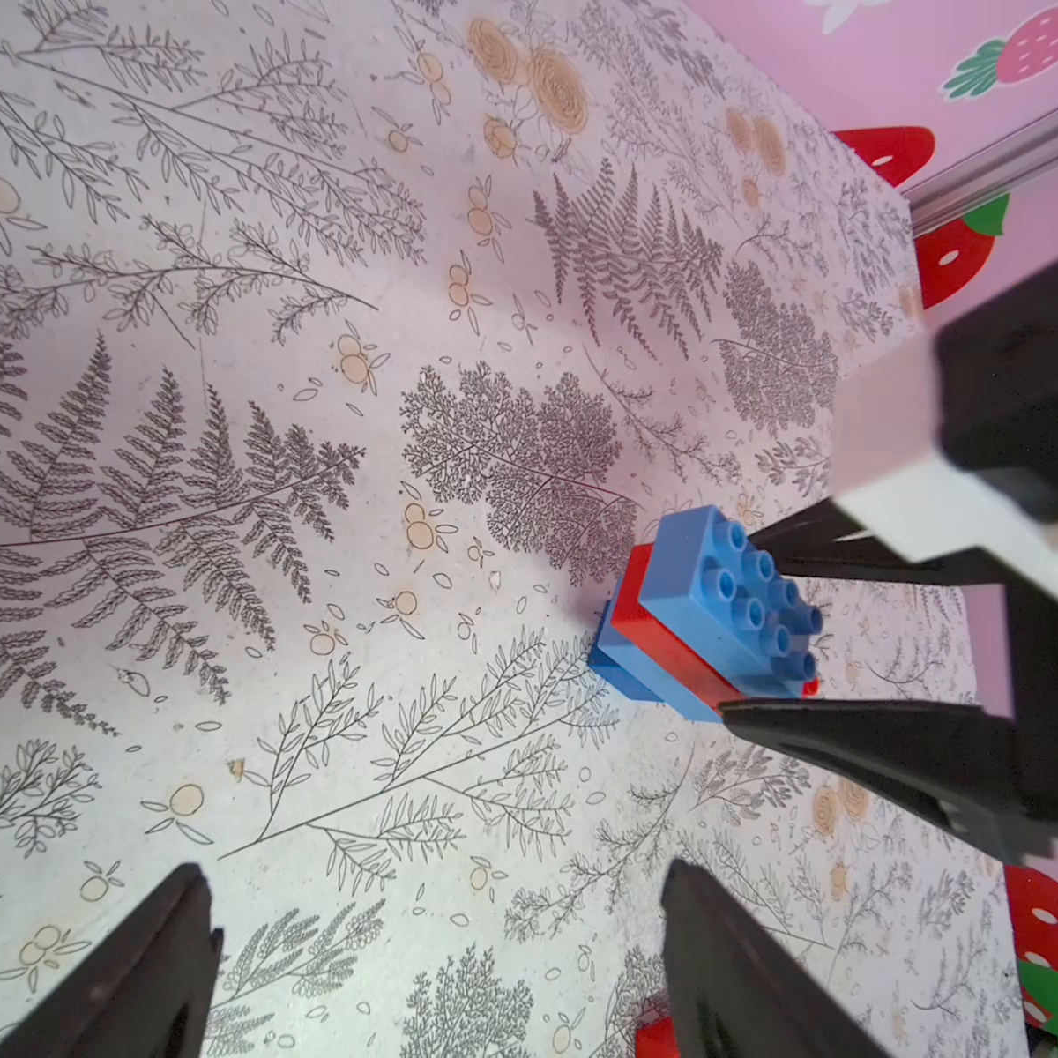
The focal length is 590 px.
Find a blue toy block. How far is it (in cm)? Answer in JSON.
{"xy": [718, 597], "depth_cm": 18.0}
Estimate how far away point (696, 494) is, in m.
0.314
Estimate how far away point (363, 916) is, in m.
0.189
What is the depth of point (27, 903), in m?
0.143
